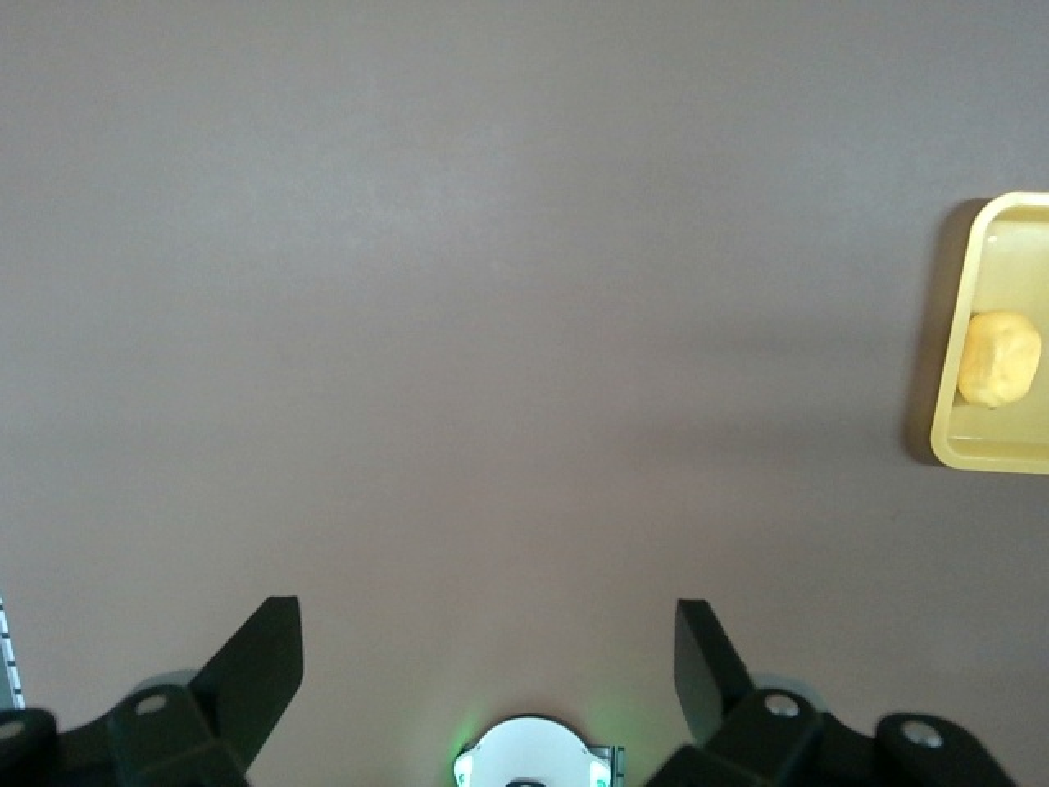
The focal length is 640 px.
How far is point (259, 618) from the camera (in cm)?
13.8
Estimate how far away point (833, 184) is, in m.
0.598
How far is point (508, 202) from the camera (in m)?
0.628
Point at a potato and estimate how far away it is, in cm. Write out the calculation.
Pixel: (1000, 356)
Edges: (990, 407), (1009, 312)
Size in pixels = √((1009 − 990)² + (407 − 312)²) = 97 px
Actual size ≈ 8.9 cm
Depth = focal length × actual size ÷ size in pixels = 640 × 8.9 ÷ 97 = 58.7 cm
